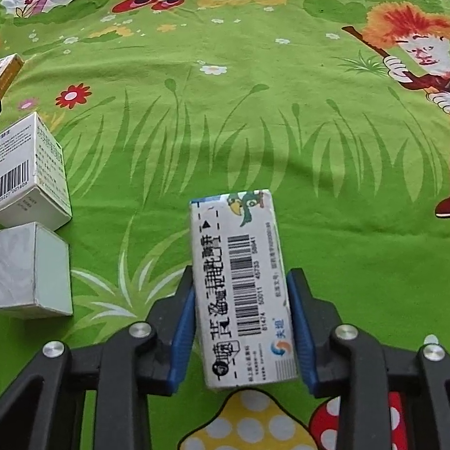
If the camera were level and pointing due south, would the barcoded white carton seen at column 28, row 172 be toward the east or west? east
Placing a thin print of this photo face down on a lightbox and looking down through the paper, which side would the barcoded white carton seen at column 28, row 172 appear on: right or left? right
